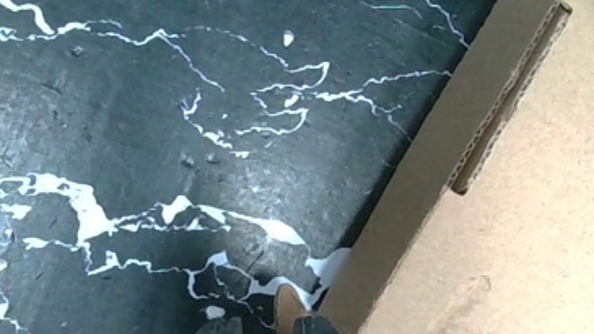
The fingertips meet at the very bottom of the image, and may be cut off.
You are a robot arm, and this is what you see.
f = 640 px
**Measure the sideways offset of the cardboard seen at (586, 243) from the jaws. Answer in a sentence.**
The sideways correction needed to align the end effector with the cardboard seen at (586, 243) is 0.077 m right.

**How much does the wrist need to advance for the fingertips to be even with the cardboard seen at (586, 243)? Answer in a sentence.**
The approach-axis offset between the TCP and the cardboard seen at (586, 243) is 0.015 m.

